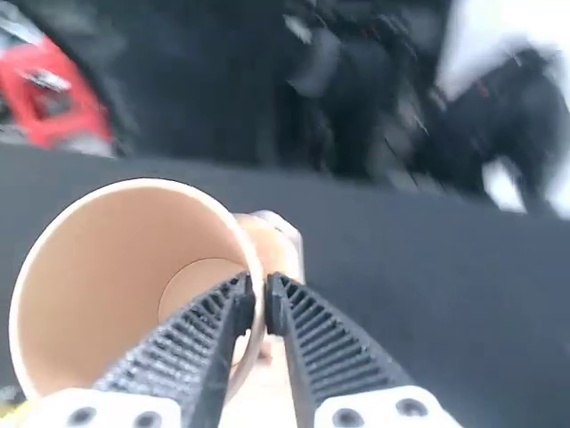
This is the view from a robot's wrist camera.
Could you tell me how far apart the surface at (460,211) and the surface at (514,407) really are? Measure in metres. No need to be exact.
It comes to 0.20 m.
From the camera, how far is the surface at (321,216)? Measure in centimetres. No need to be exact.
It's roughly 47 cm from the lens.
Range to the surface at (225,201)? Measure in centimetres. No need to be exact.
Approximately 50 cm.
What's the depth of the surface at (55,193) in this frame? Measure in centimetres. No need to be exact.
53 cm, roughly.
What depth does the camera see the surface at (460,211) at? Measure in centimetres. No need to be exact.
Roughly 46 cm.
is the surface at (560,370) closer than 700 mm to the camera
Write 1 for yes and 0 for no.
1
